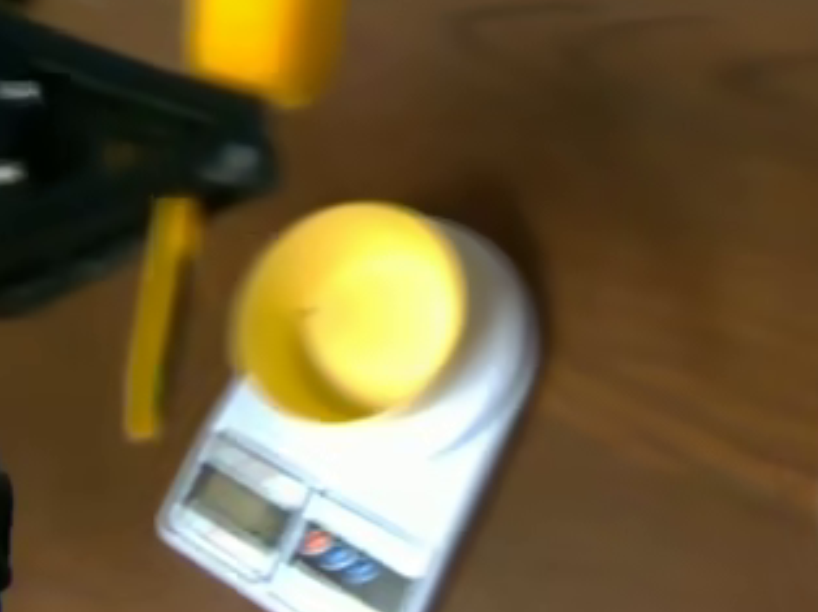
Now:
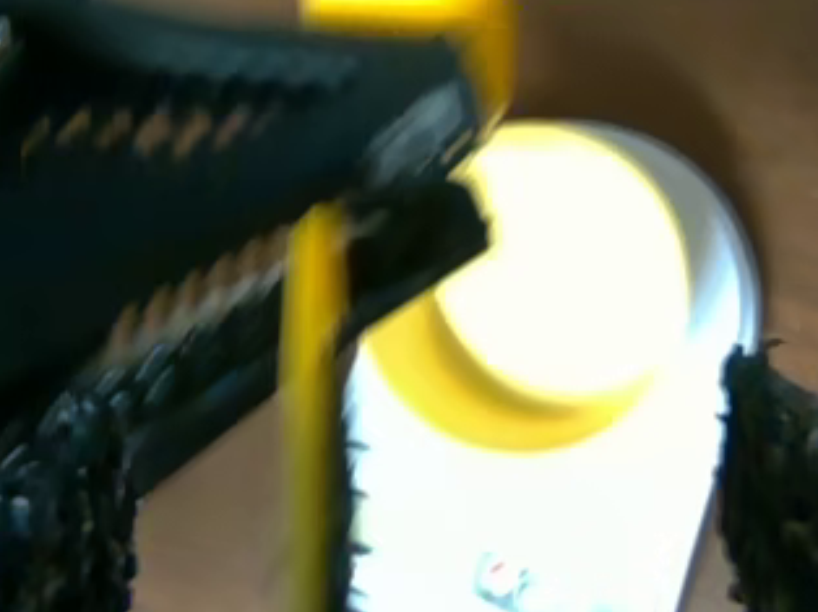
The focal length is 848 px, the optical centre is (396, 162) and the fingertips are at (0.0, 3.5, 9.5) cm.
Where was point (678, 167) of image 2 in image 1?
[485, 255]
